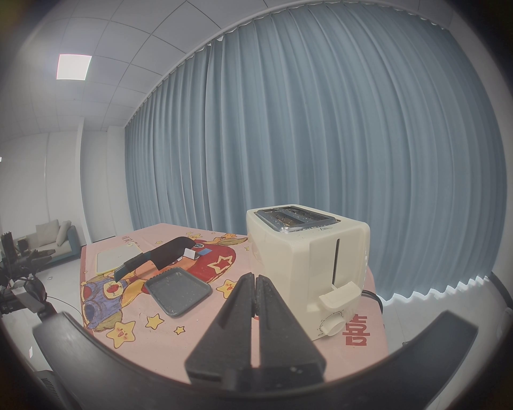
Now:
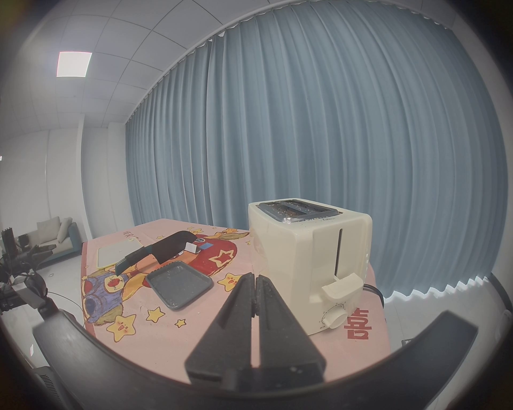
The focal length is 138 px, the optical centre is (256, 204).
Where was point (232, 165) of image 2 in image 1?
[231, 169]
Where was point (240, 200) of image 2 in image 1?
[239, 204]
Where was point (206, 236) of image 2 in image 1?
[205, 241]
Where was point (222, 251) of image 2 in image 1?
[221, 257]
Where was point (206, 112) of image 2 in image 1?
[205, 116]
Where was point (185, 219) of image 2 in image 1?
[184, 224]
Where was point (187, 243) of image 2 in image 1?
[186, 249]
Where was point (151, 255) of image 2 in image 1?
[149, 262]
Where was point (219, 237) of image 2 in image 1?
[218, 243]
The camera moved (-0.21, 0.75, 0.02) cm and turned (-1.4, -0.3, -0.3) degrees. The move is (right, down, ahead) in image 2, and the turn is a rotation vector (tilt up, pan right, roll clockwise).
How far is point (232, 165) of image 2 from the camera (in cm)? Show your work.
Match in image 1: (231, 169)
Lens distortion: small
Corrected for the turn = (231, 169) rotated by (1.4, 0.3, 0.3) degrees = (232, 165)
Shift in x = 232 - 232 = 0 px, too small to triangulate
Estimated depth ~ 115.6 cm
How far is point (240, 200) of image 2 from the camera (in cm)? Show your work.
Match in image 1: (239, 204)
Lens distortion: small
Corrected for the turn = (239, 204) rotated by (1.4, 0.3, 0.3) degrees = (240, 201)
Shift in y = 201 - 200 = 1 px, too small to triangulate
Estimated depth ~ 123.2 cm
